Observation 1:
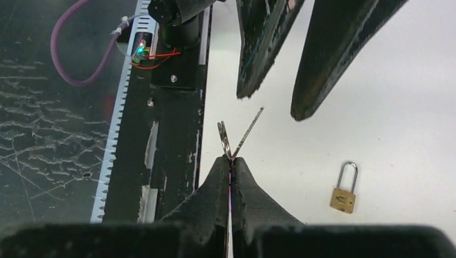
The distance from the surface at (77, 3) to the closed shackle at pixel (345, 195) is 53cm.
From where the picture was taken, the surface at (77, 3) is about 57cm away.
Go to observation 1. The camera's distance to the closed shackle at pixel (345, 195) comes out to 45cm.
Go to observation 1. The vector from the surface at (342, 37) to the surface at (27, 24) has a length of 58cm.
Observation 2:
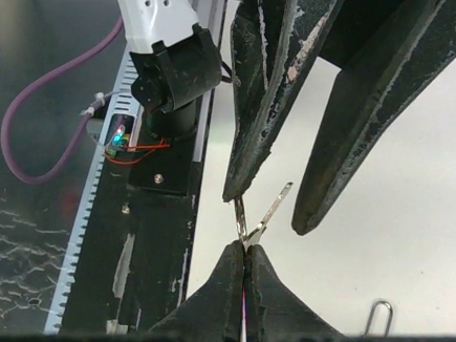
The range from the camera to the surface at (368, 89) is 14cm.
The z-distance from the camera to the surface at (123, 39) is 67cm.
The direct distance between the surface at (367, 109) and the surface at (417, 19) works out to 3cm.
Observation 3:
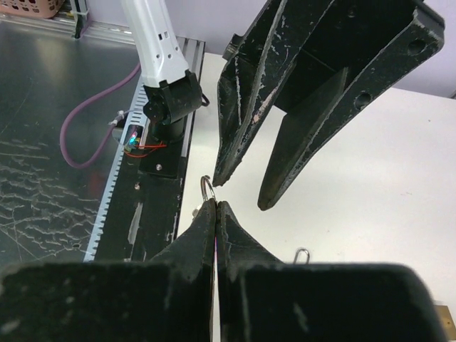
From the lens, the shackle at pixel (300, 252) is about 53cm away.
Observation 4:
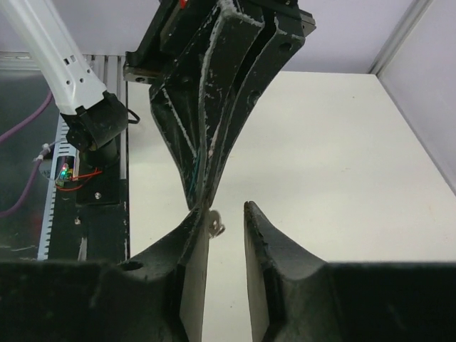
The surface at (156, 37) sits 17cm from the camera.
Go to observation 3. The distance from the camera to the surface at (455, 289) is 55cm.
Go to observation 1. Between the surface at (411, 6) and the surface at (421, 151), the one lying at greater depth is the surface at (411, 6).
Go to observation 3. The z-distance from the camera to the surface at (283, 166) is 18cm.
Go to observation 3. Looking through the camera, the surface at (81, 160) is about 54cm away.
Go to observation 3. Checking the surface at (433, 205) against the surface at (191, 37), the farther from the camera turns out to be the surface at (191, 37).
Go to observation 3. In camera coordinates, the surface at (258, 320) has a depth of 3cm.
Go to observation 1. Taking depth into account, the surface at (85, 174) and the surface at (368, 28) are 41cm apart.
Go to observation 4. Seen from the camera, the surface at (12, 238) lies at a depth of 47cm.
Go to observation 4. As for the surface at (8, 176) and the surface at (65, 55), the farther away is the surface at (8, 176).
